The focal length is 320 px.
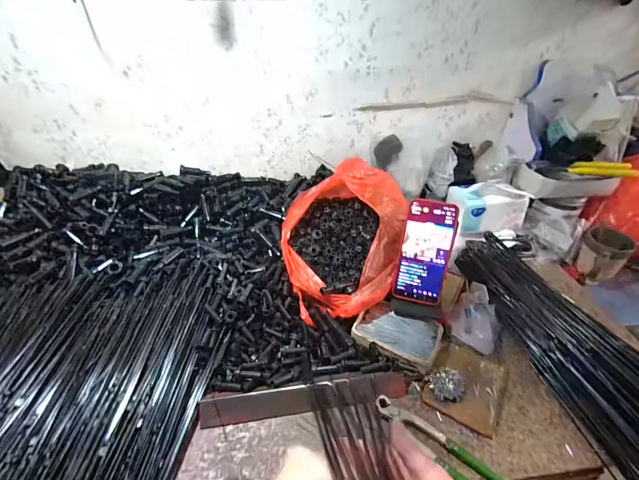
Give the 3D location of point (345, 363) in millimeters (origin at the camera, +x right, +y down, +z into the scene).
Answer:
(39, 188, 483)

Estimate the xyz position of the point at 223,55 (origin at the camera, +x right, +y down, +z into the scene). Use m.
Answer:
(-0.193, -0.369, 0.645)

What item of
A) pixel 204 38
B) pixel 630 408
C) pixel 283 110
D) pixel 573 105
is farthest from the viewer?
pixel 573 105

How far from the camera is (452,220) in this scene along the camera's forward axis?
19.41 inches

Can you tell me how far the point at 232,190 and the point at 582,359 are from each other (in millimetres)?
730

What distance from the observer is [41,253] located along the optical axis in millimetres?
611

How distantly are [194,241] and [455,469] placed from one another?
23.71 inches

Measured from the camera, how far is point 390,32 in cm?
66.1

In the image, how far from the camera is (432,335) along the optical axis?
1.664ft

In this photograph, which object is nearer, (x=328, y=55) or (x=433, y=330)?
(x=433, y=330)

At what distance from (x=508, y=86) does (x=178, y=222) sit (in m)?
0.840

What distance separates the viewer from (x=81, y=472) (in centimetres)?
37.1

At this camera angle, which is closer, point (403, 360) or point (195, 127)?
point (403, 360)

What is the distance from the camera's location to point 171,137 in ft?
2.418

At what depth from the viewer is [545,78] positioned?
75.2 centimetres

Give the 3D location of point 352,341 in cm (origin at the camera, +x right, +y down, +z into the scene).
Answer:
(5.2, 16.2, 50.6)

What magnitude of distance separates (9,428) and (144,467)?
197 mm

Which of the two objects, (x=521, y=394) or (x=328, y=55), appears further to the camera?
(x=328, y=55)

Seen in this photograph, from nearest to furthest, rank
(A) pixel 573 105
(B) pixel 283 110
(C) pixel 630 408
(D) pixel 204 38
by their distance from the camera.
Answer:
(C) pixel 630 408 → (D) pixel 204 38 → (B) pixel 283 110 → (A) pixel 573 105

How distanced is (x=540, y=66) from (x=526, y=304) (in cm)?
57.5

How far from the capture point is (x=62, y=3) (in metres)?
0.561

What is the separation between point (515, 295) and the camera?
0.552 metres

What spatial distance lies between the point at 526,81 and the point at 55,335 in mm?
1084
